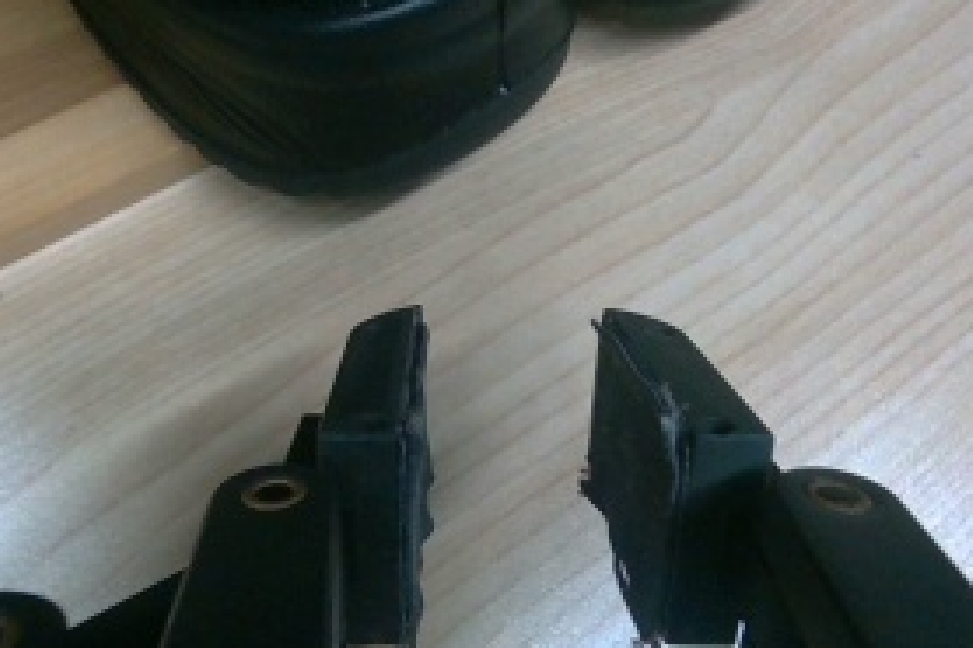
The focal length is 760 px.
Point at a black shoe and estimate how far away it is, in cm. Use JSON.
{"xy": [334, 50], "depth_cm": 11.5}
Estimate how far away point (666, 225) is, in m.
0.17
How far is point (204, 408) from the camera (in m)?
0.15
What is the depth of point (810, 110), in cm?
18.4
